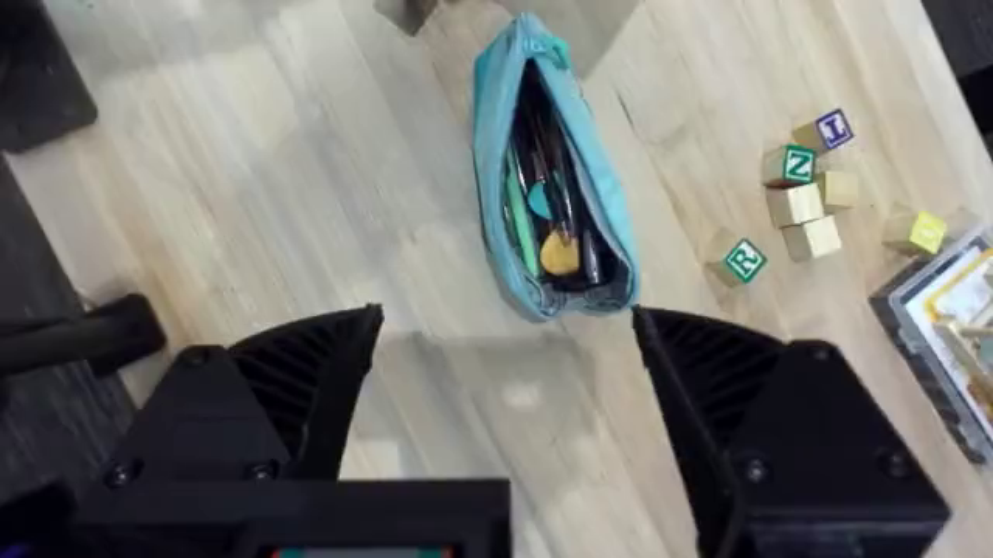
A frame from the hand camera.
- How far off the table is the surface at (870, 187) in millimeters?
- 0 millimeters
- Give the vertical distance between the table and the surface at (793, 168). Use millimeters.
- 30 millimeters
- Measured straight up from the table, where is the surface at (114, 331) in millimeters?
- 40 millimeters
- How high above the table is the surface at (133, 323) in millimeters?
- 20 millimeters
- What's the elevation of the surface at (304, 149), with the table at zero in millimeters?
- 0 millimeters
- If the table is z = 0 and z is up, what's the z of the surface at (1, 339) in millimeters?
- 143 millimeters
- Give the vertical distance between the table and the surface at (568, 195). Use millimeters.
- 43 millimeters
